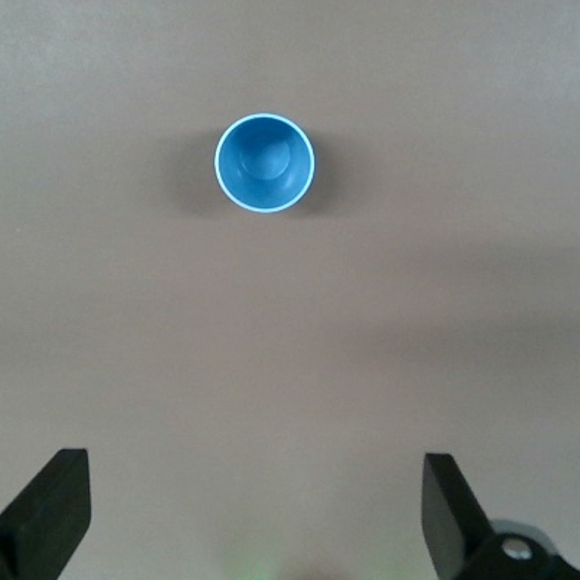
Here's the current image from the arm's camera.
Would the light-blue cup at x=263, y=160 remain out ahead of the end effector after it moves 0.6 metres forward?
no

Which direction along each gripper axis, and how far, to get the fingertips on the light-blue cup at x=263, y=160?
0.020 metres left, then 0.108 metres up, then 0.406 metres forward

